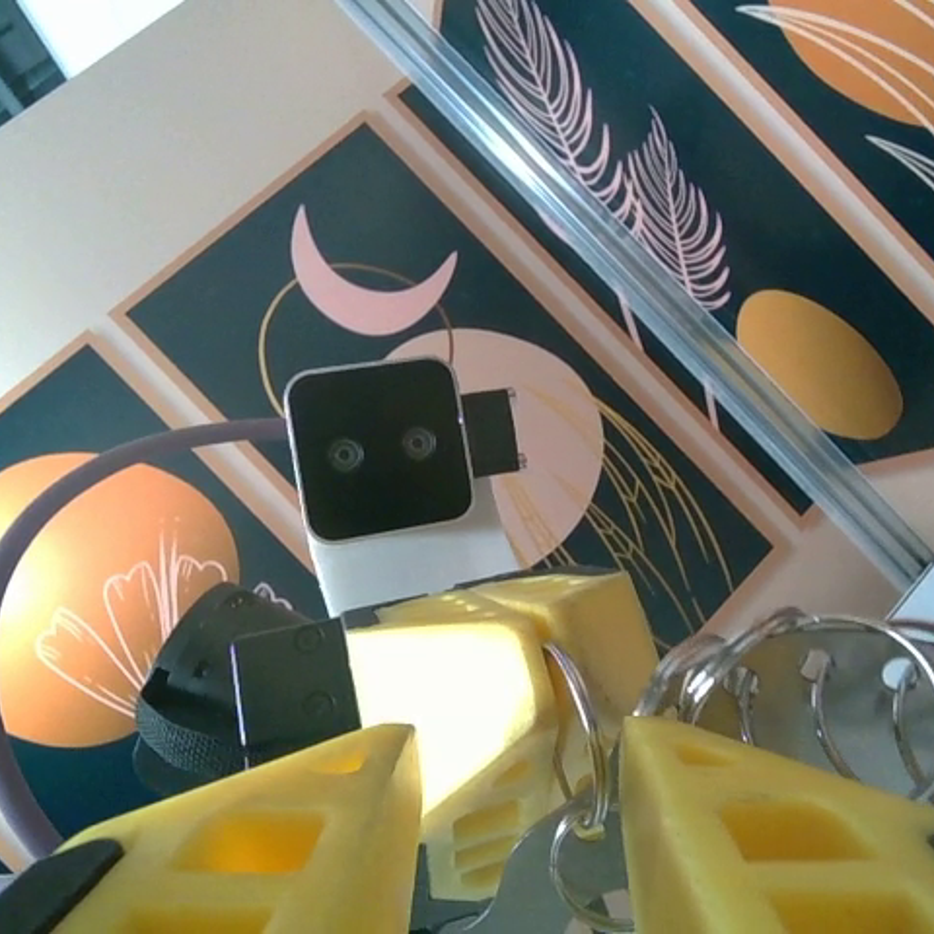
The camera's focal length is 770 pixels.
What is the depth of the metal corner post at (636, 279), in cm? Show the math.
Actual size ≈ 4.6 cm
Edges: (620, 295), (654, 263)
Size in pixels = √((654 - 620)² + (295 - 263)²) = 47 px
Depth = focal length × actual size / size in pixels = 770 × 4.6 / 47 = 75.4 cm
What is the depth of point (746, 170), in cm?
59.7
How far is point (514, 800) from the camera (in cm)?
10.9
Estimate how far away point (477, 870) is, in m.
0.120
